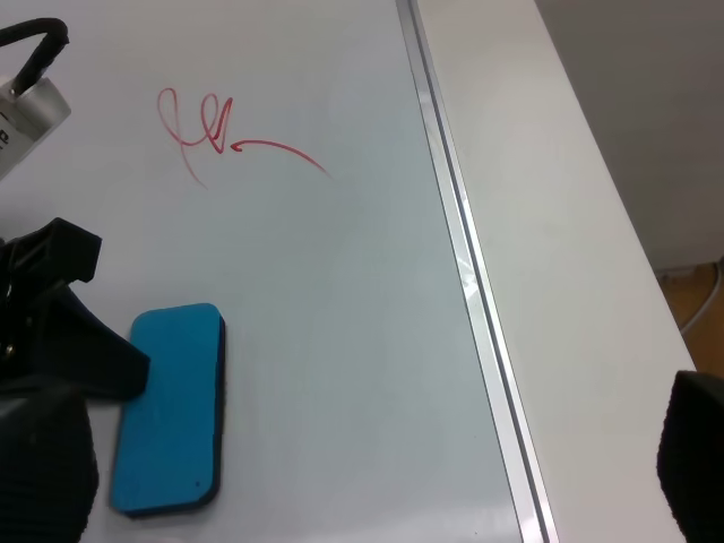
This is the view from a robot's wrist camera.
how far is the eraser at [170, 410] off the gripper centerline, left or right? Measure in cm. 11 centimeters to the left
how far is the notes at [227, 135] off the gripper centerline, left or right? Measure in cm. 11 centimeters to the left
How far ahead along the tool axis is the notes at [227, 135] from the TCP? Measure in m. 0.43 meters
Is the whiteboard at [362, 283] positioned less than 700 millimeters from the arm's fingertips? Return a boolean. true
